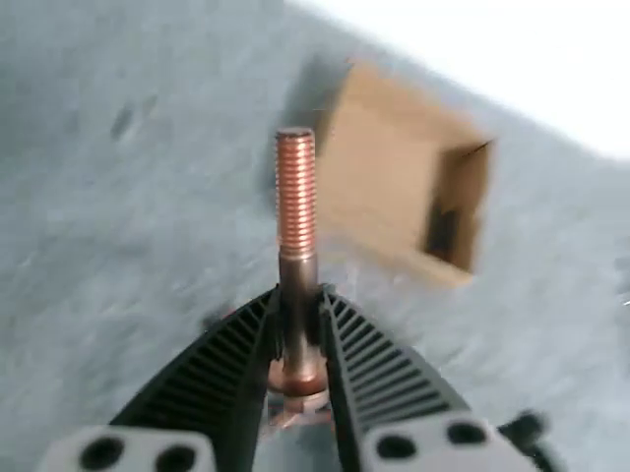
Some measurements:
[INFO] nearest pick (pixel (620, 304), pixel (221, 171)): pixel (221, 171)
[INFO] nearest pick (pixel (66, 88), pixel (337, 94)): pixel (66, 88)
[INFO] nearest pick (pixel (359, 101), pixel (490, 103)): pixel (359, 101)
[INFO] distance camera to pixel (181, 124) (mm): 365
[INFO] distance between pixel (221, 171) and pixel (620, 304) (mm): 427
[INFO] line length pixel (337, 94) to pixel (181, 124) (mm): 150
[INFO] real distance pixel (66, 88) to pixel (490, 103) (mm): 412
